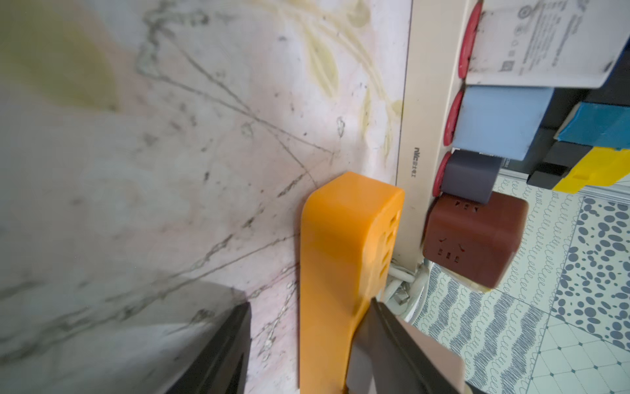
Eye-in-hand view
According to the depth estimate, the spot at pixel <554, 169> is three hundred six millimetres from the camera.
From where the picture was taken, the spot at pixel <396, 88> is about one hundred forty-three millimetres away.
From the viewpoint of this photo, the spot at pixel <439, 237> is one hundred eighty-six millimetres away.
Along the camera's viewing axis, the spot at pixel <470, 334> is six hundred four millimetres out.
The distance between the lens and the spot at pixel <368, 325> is one hundred millimetres.
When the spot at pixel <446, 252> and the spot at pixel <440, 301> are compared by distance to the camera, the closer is the spot at pixel <446, 252>.
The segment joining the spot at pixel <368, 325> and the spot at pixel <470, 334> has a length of seven hundred twenty-one millimetres.
